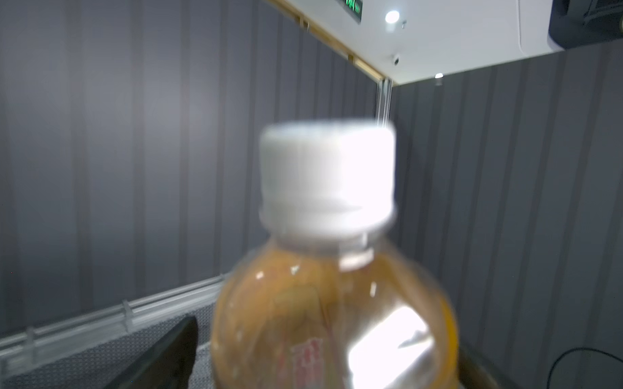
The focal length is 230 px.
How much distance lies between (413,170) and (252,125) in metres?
0.51

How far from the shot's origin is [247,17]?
0.40 metres

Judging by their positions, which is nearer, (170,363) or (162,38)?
(170,363)

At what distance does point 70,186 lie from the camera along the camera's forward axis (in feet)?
0.87

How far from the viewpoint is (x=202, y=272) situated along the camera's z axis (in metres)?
0.39

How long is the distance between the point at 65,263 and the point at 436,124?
2.640 ft

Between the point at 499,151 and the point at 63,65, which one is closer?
the point at 63,65

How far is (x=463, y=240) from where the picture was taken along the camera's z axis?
618 millimetres

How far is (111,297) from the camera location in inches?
12.06

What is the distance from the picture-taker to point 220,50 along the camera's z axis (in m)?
0.37

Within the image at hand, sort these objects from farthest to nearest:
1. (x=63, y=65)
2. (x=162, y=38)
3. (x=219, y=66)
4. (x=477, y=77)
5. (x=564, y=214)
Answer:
(x=477, y=77) → (x=564, y=214) → (x=219, y=66) → (x=162, y=38) → (x=63, y=65)

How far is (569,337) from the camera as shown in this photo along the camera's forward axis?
1.611ft

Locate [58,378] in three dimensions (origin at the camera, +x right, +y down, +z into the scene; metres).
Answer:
(-0.292, 0.198, 0.257)

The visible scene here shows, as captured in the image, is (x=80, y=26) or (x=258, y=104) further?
(x=258, y=104)

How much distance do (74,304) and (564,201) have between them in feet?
2.87

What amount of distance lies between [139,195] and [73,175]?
68mm

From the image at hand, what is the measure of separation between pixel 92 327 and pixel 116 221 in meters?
0.12

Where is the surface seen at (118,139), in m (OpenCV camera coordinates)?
(-0.247, -0.065, 0.291)

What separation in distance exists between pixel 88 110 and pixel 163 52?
0.12 m

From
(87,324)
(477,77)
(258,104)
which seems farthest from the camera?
(477,77)

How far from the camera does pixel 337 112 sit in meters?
0.60

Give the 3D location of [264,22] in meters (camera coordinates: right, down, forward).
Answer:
(-0.086, -0.293, 0.420)

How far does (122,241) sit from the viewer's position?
30.8 cm
